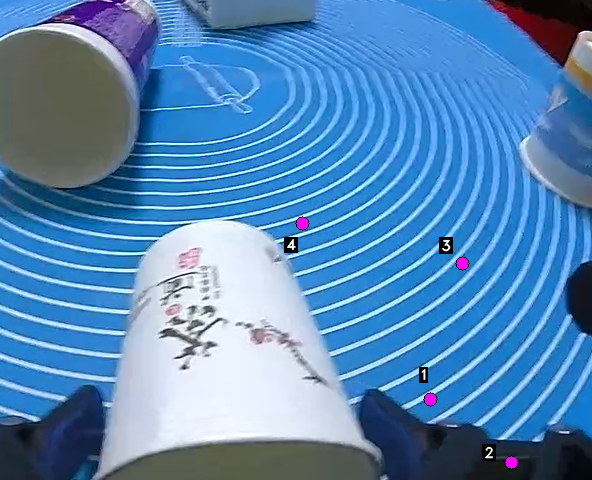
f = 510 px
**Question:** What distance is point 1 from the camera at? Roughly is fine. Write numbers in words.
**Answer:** Seven inches.

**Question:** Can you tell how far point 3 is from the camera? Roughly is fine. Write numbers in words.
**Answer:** Nine inches.

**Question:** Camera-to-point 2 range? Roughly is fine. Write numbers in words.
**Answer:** Three inches.

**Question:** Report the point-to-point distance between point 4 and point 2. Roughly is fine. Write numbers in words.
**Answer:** Six inches.

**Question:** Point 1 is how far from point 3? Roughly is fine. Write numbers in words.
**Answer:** Three inches.

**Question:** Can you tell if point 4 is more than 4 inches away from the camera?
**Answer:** Yes.

